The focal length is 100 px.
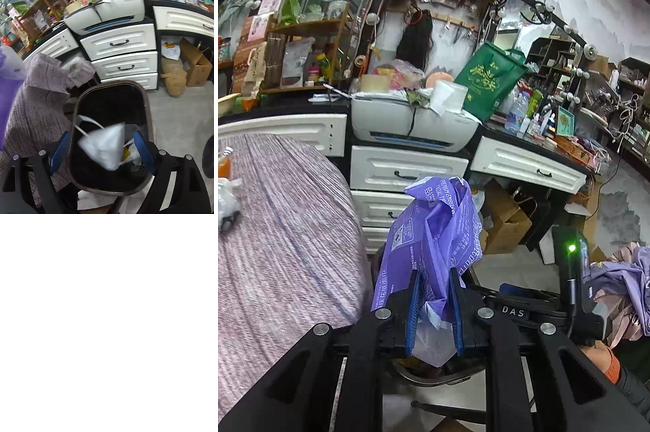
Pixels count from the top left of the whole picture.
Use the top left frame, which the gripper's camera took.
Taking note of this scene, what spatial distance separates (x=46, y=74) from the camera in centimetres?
25.1

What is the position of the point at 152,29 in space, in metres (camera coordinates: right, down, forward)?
(0.251, -0.415, 0.382)

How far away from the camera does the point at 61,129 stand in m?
0.241

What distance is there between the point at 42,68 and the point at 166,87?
3.051ft

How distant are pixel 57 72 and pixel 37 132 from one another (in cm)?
20.2

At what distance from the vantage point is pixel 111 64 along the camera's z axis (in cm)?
63.4

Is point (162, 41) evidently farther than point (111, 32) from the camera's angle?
Yes

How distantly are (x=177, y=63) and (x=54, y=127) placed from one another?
0.892m

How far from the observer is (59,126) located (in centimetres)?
24.0

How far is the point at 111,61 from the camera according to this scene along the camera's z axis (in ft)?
2.003

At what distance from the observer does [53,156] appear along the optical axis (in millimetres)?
67

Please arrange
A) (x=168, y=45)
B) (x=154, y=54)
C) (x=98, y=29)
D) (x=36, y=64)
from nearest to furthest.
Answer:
(x=36, y=64), (x=98, y=29), (x=154, y=54), (x=168, y=45)

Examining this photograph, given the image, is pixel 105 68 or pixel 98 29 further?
pixel 105 68

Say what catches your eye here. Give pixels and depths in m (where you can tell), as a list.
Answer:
- white face mask (105, 146)
- dark trash bin (147, 105): 0.231 m

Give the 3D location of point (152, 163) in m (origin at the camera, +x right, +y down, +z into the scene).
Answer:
(0.037, 0.045, 0.067)

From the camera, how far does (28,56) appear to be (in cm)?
55.4

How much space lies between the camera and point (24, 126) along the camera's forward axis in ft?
0.478

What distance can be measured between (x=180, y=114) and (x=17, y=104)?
0.925 m
